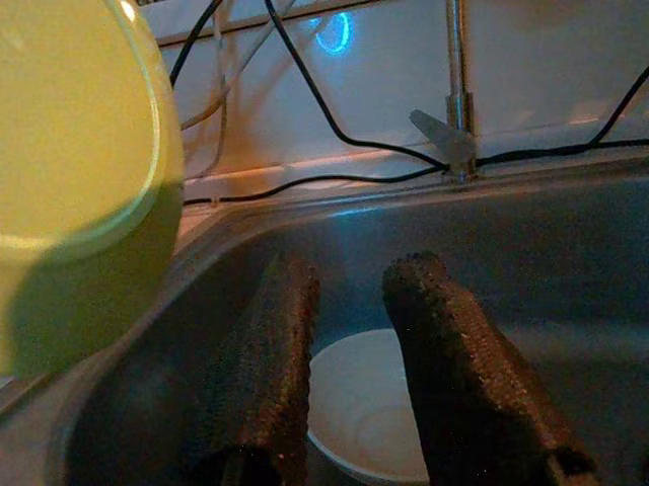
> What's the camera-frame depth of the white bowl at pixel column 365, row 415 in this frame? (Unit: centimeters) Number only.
34.3
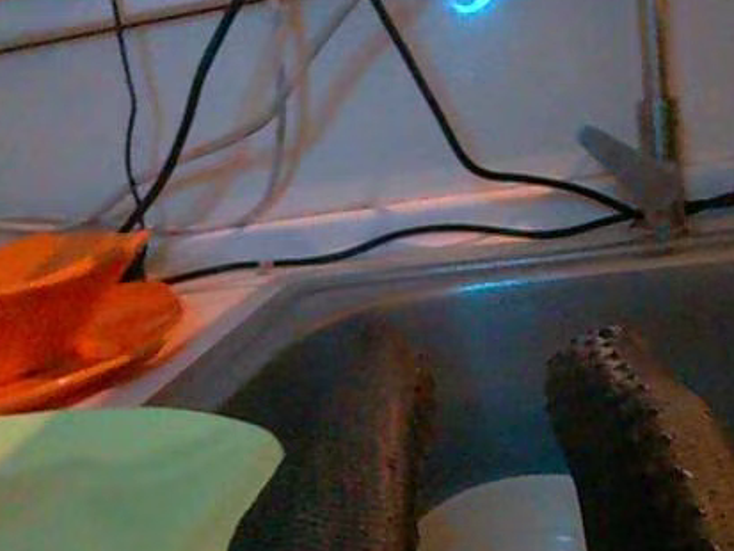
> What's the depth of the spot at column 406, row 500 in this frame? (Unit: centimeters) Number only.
6.8
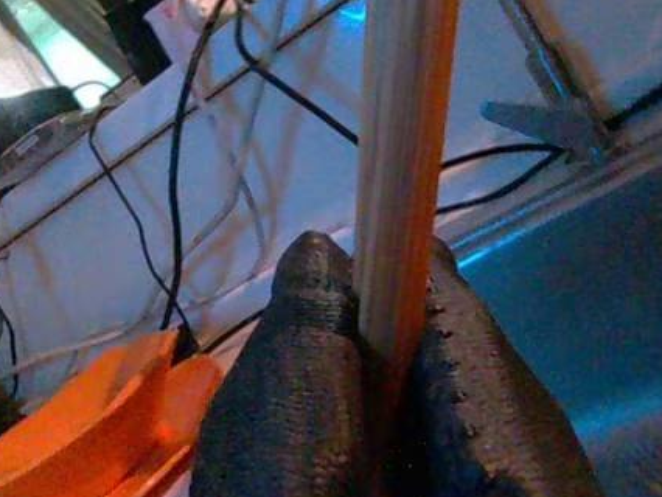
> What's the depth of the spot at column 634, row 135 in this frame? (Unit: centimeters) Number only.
43.2
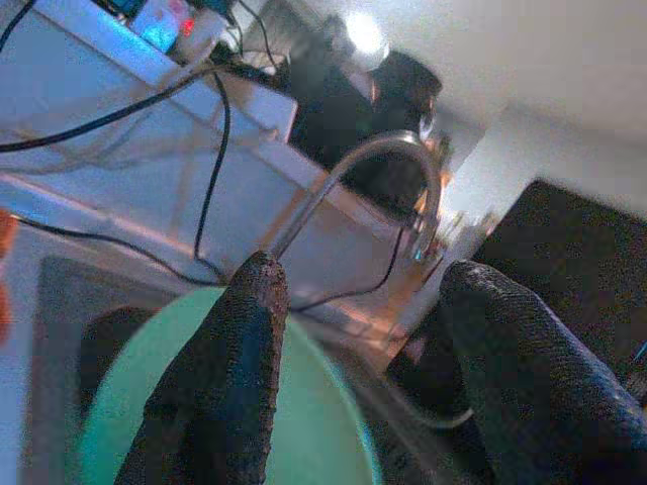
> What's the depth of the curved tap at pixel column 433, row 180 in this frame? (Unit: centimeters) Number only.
43.2
